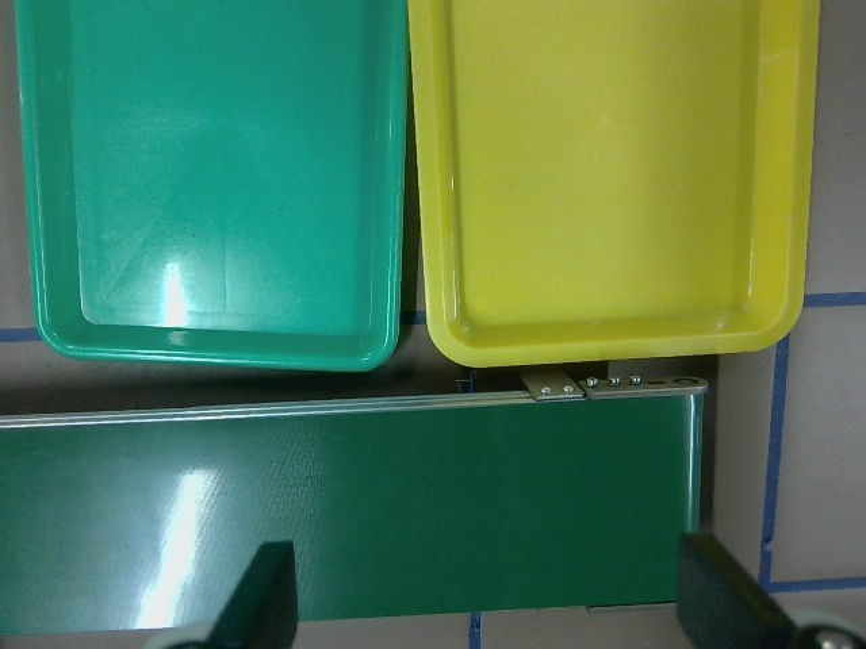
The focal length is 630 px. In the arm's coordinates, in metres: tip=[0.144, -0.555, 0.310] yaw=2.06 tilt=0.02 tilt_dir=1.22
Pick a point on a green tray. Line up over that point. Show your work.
Green tray: at (214, 148)
Where the gripper would land: (447, 355)
Offset right in the image ≈ -0.158 m
Offset up in the image ≈ 0.149 m
Image right, in the arm's axes = (cos(yaw), sin(yaw)) = (cos(2.06), sin(2.06)) = (-0.470, 0.883)
Image up, in the arm's axes = (-sin(yaw), cos(yaw)) = (-0.883, -0.470)
Move = offset right × image right + offset up × image up = -0.158 × (-0.470, 0.883) + 0.149 × (-0.883, -0.470) = (-0.057, -0.210) m
Target = tip + move = (0.144, -0.555) + (-0.057, -0.210) = (0.087, -0.765) m
Distance to move = √((-0.057)² + (-0.210)²) = 0.218 m
Lined up before the move (within 0.02 m)? 0.218 ≥ 0.02, so no
